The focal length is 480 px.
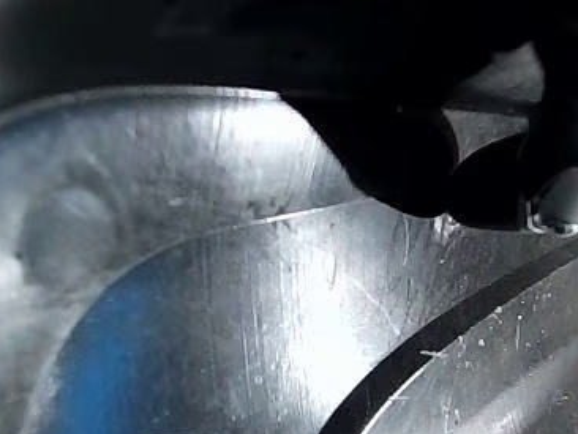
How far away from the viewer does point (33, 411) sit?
0.199 feet

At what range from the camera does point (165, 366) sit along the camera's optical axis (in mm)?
70

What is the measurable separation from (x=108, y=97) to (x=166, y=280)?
0.03 m

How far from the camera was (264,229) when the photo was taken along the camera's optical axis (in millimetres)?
82

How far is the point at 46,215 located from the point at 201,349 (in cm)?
2.9

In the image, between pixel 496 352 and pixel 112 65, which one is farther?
pixel 496 352

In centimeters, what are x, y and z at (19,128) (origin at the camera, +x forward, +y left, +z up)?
(6.1, 3.2, 1.0)

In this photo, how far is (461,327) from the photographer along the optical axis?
114mm

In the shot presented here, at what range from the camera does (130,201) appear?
0.220 ft

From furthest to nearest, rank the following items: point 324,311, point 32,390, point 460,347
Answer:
1. point 460,347
2. point 324,311
3. point 32,390

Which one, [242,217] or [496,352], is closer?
[242,217]

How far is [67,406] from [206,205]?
0.112 ft

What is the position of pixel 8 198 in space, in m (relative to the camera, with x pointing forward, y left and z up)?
(0.061, 0.034, 0.002)

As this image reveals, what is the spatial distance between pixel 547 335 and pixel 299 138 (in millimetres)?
103

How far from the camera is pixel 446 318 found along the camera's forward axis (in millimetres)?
111

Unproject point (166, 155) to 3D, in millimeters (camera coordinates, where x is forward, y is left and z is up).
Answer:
(69, 17, 8)

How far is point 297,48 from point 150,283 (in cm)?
4.2

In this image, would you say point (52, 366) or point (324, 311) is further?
point (324, 311)

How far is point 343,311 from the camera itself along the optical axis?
92 mm

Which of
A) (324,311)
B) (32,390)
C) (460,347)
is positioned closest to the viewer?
(32,390)

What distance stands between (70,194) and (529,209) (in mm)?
65

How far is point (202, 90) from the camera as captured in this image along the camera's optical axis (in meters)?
0.08

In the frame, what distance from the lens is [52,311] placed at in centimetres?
6.3
